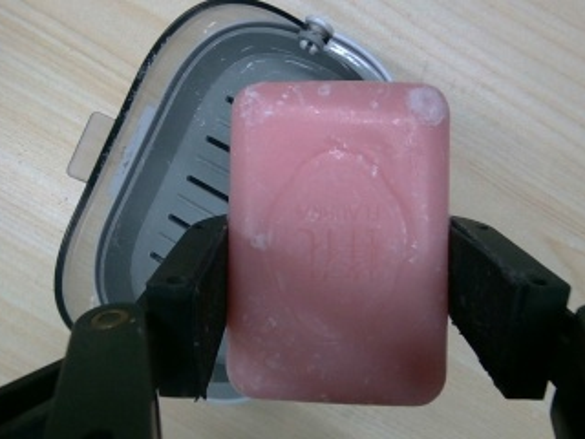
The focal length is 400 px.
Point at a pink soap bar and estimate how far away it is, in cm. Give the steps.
Position in the image: (340, 189)
Edge pixels: (336, 401), (341, 83)
Size in pixels = √((341 - 336)² + (401 - 83)²) = 318 px
Actual size ≈ 6.7 cm
Distance = focal length × actual size / size in pixels = 400 × 6.7 / 318 = 8.4 cm
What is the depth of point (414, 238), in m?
0.082
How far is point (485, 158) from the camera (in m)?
0.178
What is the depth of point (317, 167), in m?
0.081
